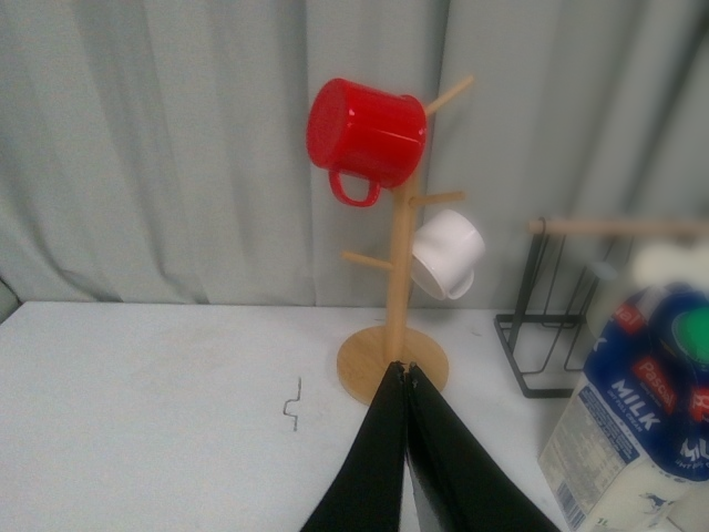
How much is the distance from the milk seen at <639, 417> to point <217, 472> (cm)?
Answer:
34.7 cm
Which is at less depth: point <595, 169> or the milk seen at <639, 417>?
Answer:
The milk seen at <639, 417>
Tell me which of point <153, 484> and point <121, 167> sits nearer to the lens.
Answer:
Point <153, 484>
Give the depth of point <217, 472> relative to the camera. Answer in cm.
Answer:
39.9 cm
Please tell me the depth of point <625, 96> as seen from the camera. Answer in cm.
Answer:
41.8 cm
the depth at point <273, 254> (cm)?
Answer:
53.9 cm
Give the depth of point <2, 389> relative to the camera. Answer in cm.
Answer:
48.1 cm
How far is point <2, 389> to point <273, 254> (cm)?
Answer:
33.0 cm
